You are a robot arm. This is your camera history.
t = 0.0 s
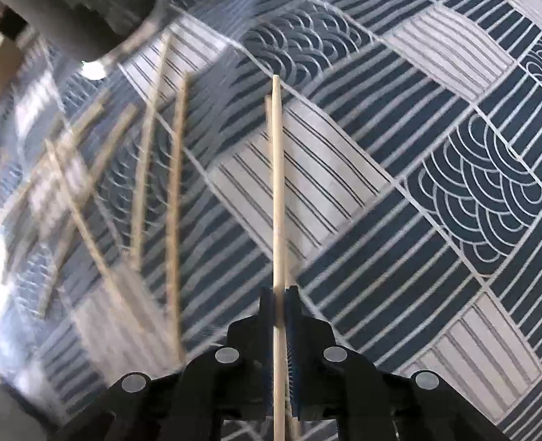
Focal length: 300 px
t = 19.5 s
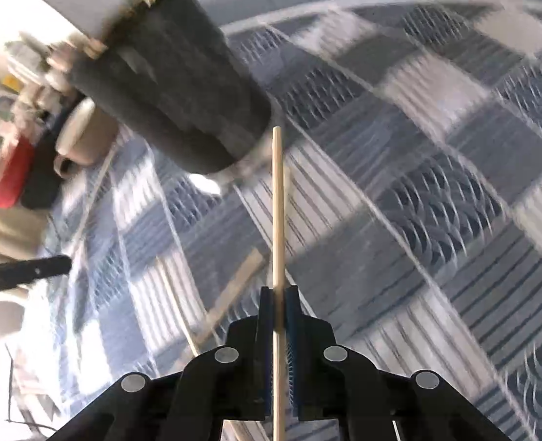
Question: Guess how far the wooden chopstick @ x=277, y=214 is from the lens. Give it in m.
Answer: The camera is 0.140 m from the wooden chopstick @ x=277, y=214.

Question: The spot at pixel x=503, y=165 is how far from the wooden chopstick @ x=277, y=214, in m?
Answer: Roughly 0.165 m in a straight line.

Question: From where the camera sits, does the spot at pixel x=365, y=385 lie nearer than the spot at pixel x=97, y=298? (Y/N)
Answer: Y

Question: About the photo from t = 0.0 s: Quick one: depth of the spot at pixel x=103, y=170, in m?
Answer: 0.199 m from the camera.

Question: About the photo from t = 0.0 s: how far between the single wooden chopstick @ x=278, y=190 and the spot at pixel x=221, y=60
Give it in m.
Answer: Close to 0.112 m.

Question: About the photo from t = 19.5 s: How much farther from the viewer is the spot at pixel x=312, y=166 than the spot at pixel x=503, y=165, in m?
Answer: Close to 0.073 m.

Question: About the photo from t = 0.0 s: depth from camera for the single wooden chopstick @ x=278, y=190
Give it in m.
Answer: 0.159 m.

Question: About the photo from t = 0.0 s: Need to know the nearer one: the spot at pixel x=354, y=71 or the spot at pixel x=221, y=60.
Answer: The nearer one is the spot at pixel x=354, y=71.

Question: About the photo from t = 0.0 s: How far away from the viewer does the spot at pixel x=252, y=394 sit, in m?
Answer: Approximately 0.066 m.

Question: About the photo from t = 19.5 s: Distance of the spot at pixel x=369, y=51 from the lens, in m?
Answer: I'd estimate 0.253 m.

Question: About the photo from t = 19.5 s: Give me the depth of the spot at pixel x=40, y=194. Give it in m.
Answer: About 0.450 m from the camera.

